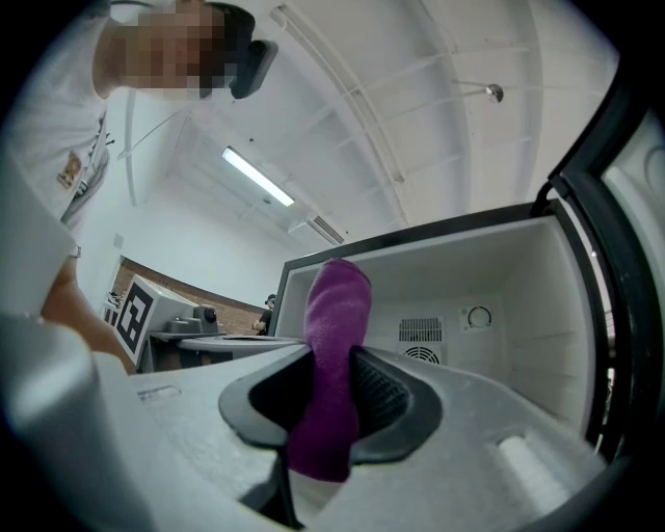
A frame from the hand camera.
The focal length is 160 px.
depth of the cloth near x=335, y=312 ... 0.11m
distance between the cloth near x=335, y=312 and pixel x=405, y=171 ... 3.20m
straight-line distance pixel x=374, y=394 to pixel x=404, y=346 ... 0.29m
